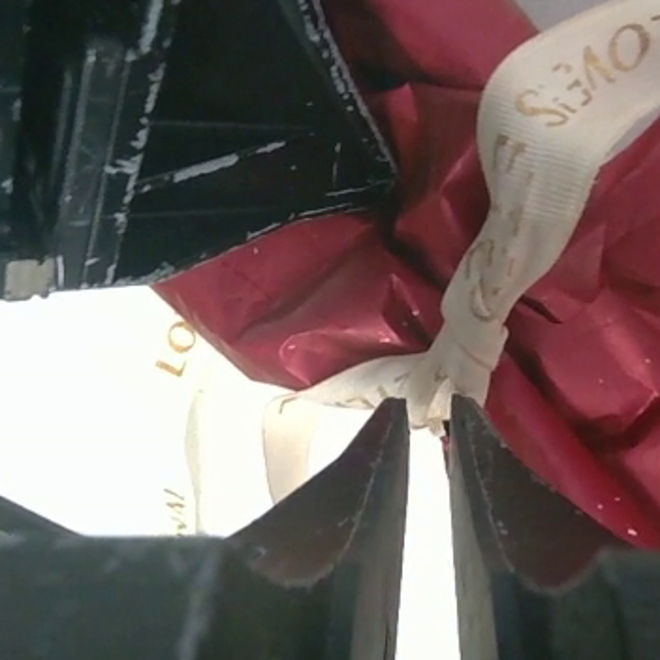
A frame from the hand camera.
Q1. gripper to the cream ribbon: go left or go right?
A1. right

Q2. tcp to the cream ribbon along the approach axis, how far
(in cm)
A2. 3

